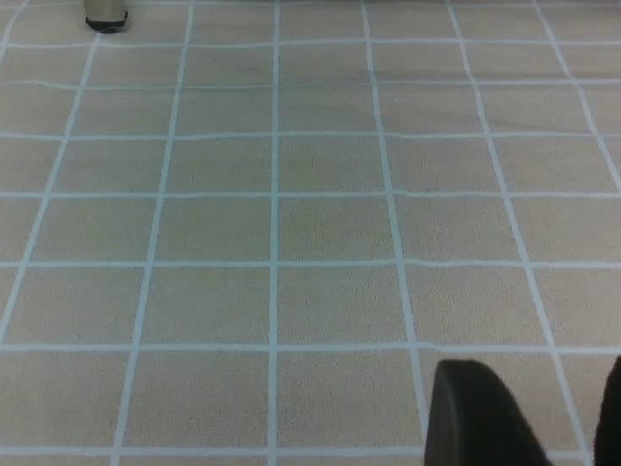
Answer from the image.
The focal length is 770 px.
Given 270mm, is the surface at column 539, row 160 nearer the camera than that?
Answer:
No
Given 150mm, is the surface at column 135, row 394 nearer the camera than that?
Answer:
No
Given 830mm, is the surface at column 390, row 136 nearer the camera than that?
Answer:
Yes
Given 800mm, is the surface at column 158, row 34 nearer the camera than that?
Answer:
Yes
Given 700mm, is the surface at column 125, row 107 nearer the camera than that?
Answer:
Yes
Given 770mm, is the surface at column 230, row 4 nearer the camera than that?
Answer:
Yes
